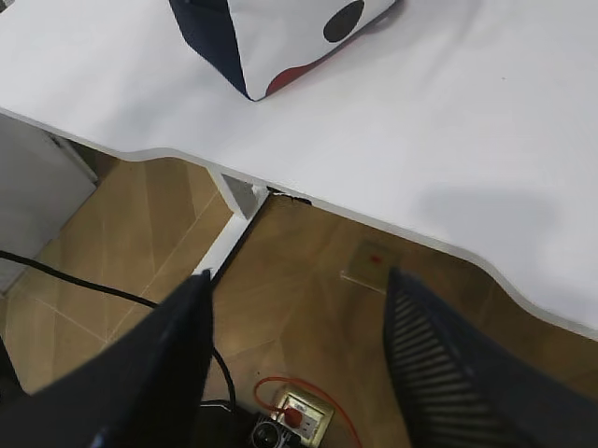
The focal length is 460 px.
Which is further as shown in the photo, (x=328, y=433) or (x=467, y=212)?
(x=328, y=433)

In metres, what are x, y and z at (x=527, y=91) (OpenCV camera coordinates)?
(0.207, -0.106, 0.423)

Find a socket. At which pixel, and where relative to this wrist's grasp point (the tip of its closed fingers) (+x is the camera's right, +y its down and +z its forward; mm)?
(307, 423), offset (17, 468, 929)

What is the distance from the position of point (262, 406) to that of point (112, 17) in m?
0.884

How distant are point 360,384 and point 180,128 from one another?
81.1 cm

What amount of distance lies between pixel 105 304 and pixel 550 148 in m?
1.263

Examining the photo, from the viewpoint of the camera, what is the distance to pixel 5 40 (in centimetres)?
66.8

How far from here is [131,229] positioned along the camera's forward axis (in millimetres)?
1482

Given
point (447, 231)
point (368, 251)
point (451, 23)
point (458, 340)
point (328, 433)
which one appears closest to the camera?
point (458, 340)

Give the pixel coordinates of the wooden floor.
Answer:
(299, 271)

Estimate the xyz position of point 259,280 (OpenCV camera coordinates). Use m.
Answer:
(-0.117, 0.207, 1.287)

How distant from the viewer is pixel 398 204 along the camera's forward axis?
383 millimetres

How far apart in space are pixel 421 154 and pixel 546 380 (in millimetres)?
349

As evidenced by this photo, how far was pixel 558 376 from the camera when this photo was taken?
98.5cm

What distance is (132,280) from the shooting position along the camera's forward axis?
1.371 meters

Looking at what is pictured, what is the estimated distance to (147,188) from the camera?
1.573 m

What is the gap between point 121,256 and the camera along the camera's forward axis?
1427 mm

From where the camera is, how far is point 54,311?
135.1cm

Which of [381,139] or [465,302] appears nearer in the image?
[381,139]
